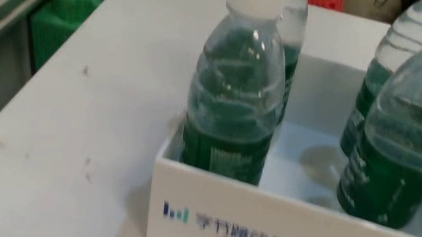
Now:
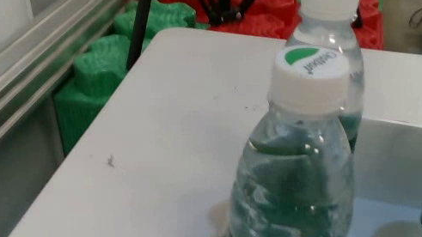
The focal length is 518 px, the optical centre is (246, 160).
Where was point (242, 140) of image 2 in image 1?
hidden
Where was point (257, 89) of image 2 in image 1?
hidden
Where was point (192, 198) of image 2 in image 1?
[155, 108]
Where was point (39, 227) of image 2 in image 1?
[21, 114]
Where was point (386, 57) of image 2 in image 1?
[339, 18]
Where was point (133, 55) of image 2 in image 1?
out of view
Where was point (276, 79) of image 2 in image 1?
out of view
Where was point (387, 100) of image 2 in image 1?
[333, 53]
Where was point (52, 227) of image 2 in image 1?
[32, 116]
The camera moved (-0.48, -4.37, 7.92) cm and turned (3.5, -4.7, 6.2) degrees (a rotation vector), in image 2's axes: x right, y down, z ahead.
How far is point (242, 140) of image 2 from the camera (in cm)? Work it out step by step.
In image 1: hidden, so can't triangulate
Estimated depth ≈ 50.0 cm
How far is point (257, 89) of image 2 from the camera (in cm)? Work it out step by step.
In image 1: hidden, so can't triangulate
Estimated depth ≈ 57.7 cm
